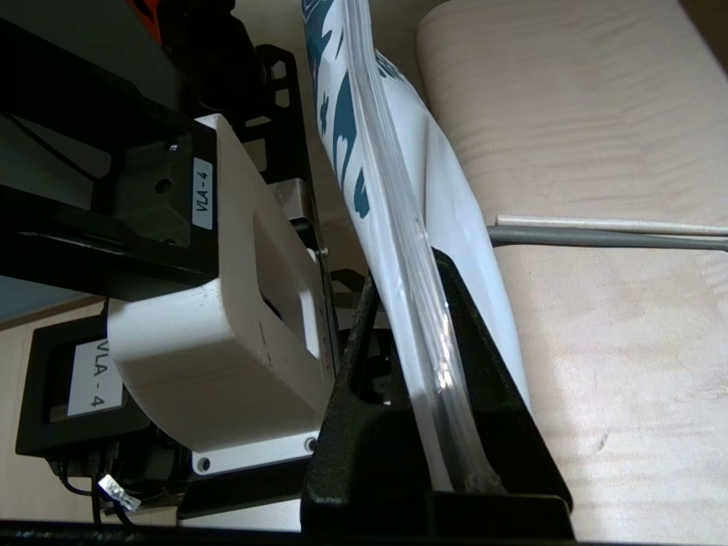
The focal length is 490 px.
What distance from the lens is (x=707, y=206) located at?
0.317 metres

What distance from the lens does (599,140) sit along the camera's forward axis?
0.355 metres

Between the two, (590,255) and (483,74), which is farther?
(483,74)

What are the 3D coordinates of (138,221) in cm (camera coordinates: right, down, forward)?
(-10.3, -2.4, 22.5)

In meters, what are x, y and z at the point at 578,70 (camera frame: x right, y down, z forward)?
(0.169, -0.160, 0.385)

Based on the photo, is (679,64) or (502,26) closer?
(679,64)

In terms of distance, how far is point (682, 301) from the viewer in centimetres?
29.7

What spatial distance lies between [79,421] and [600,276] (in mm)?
428

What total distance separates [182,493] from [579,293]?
363 millimetres

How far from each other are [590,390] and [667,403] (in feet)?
0.135

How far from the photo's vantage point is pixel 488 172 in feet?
1.205

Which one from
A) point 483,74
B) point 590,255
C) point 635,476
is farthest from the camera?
point 483,74

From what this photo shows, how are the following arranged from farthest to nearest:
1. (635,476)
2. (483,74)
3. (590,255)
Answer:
1. (483,74)
2. (590,255)
3. (635,476)

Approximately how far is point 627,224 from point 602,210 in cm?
2.1

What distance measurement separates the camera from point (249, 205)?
292mm

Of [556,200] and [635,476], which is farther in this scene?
[556,200]

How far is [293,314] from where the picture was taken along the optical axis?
425 millimetres

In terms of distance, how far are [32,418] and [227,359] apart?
298 millimetres

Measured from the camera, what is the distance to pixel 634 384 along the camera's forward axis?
0.934ft

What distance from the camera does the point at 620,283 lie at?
0.310 metres

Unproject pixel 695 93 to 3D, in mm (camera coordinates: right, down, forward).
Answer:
(241, -131, 353)

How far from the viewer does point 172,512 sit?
42.9 centimetres

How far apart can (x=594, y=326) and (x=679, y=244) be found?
0.252 feet
